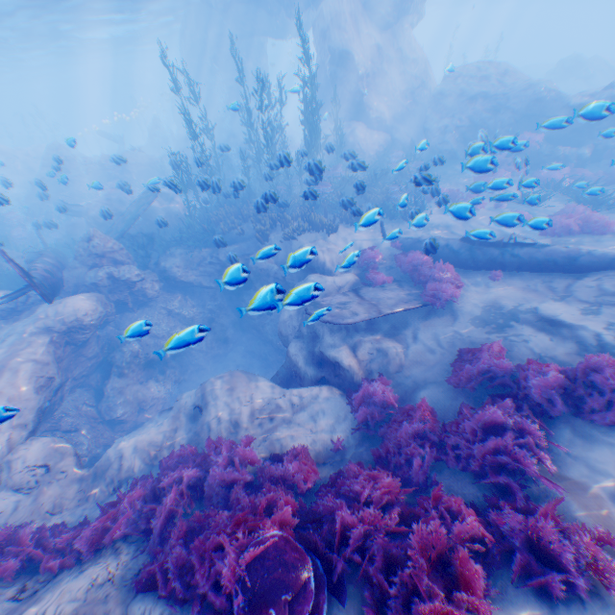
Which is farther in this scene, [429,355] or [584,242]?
[584,242]

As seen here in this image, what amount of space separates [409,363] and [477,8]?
8260cm

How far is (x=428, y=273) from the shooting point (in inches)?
407

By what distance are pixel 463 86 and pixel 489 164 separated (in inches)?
704

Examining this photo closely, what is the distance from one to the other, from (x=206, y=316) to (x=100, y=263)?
4.98 meters

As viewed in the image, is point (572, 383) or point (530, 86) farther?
point (530, 86)

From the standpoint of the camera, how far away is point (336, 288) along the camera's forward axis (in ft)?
37.2

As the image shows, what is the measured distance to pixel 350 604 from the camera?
145 inches

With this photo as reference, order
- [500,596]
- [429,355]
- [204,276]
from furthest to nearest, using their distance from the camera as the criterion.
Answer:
[204,276], [429,355], [500,596]

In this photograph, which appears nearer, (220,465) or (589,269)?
(220,465)

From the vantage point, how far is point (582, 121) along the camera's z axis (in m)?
7.64

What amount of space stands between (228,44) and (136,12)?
7.78m

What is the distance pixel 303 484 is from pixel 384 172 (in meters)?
17.5

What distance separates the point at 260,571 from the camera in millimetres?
3523

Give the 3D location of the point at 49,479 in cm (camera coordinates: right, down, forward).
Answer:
(-612, 407, 729)

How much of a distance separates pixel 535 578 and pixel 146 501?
6.33 metres

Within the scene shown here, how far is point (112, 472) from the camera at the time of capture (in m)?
7.61

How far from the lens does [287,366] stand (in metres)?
10.5

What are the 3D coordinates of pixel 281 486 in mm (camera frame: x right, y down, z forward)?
(-470, 3185, 5465)

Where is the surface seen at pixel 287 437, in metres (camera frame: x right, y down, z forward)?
(-0.46, 3.03, 7.16)

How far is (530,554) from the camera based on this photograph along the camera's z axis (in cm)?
380

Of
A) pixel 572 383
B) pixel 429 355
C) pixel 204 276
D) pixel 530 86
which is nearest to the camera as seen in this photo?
pixel 572 383

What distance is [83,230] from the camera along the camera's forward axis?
20.1 meters
